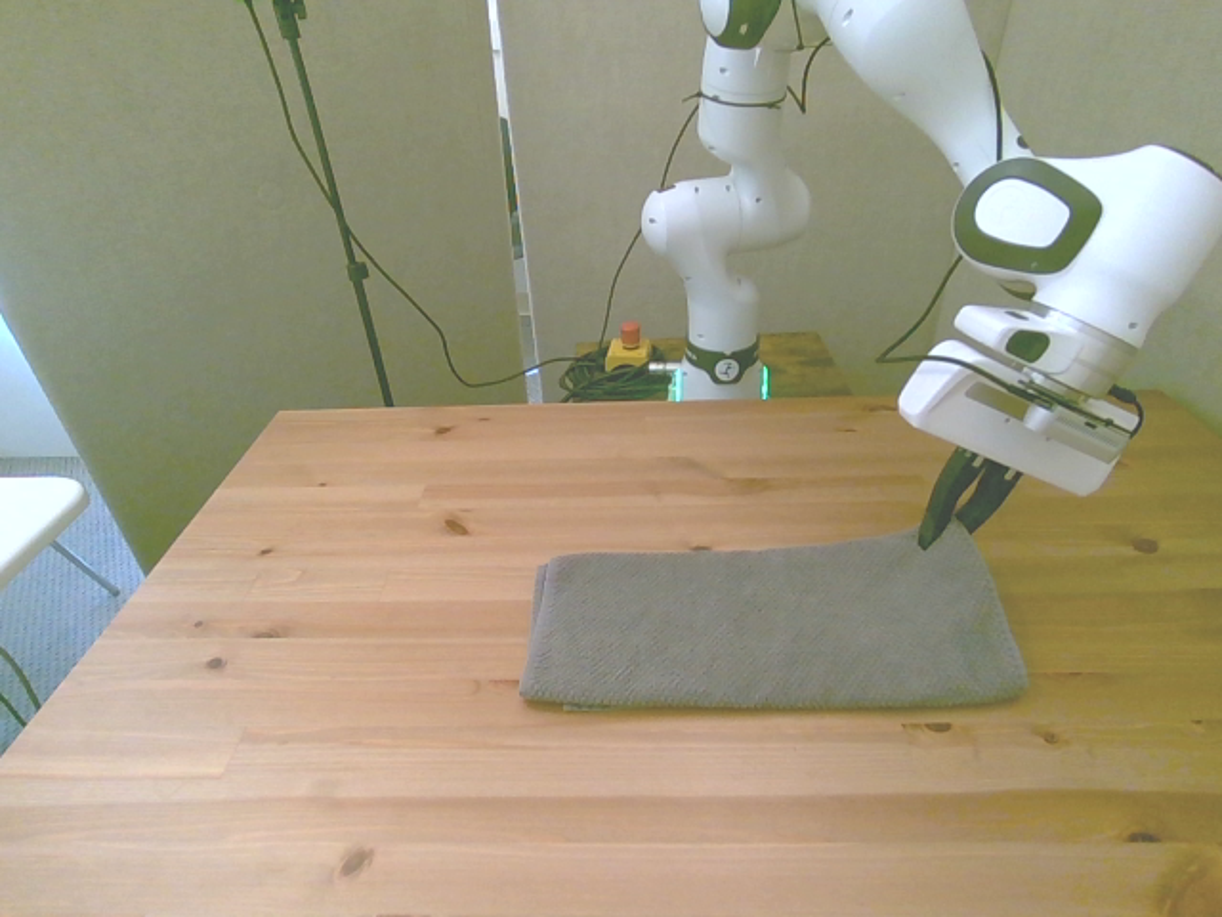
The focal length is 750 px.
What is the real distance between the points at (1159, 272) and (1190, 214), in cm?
4.1
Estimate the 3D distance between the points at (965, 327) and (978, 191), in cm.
11.1
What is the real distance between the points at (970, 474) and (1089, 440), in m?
0.100
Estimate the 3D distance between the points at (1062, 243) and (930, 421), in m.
0.160
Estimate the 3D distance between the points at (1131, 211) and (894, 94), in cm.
25.3
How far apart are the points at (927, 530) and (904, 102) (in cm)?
40.3
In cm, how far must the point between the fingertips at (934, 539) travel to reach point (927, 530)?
1.7
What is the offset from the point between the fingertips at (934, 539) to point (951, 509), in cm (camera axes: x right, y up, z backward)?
0.4, 2.9, 2.6
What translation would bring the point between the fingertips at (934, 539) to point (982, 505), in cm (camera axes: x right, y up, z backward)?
3.1, 3.2, 2.5
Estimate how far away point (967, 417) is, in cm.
60.7
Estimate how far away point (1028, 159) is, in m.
0.590
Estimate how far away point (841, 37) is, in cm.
69.7
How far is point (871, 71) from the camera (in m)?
0.692
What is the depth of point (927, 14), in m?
0.648
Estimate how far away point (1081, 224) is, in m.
0.561
